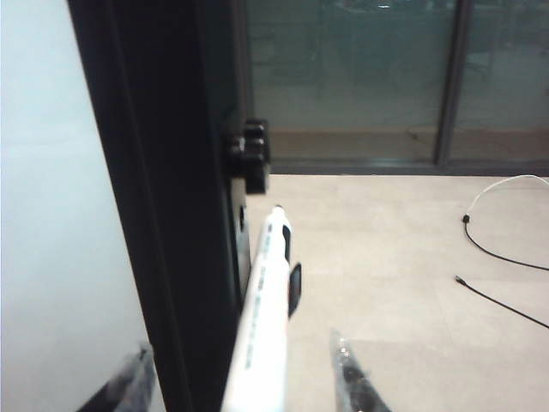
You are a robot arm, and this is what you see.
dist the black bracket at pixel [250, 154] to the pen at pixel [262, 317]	1.9 inches
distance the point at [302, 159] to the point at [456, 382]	54.6 inches
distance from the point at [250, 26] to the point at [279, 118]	18.2 inches
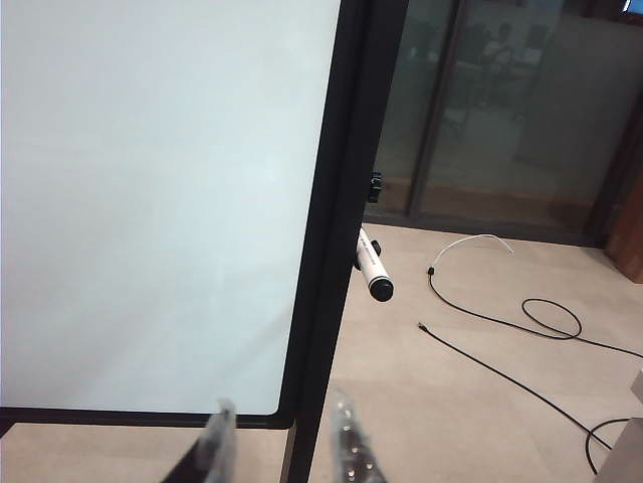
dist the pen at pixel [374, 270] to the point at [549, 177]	97.4 inches
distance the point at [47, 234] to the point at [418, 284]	70.9 inches
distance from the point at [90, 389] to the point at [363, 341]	49.9 inches
